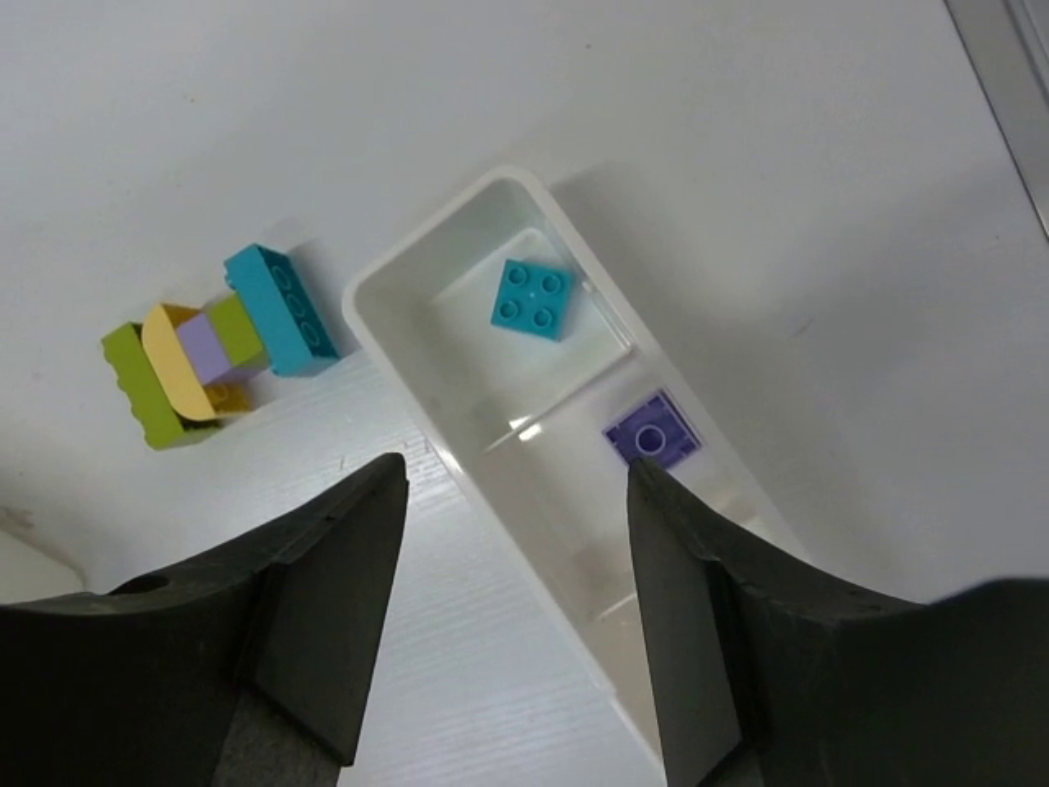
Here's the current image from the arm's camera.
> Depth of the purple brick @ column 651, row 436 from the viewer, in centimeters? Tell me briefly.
Close to 28.7 centimetres.
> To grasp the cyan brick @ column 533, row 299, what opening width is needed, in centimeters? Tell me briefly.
Roughly 3.3 centimetres.
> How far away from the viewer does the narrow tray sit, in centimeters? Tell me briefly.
Close to 26.2 centimetres.
